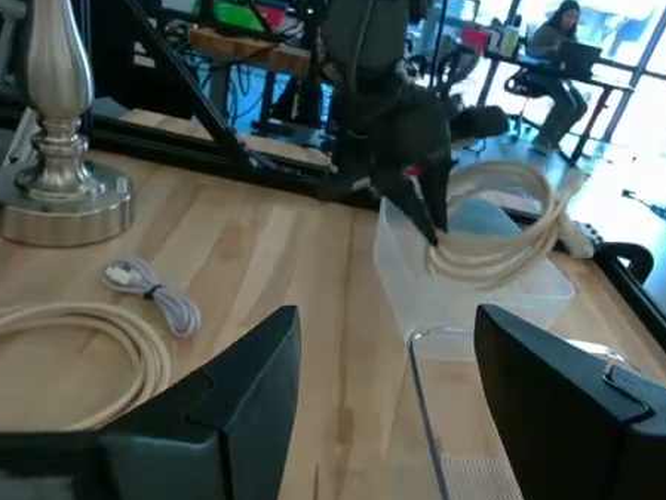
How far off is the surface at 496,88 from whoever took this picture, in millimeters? 3709 mm
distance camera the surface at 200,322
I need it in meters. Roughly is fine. 0.40 m
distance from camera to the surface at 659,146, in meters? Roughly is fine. 4.20 m
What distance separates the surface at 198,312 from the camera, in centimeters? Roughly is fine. 40 cm
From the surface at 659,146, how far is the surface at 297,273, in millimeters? 4854 mm
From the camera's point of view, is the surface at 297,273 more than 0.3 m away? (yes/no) yes
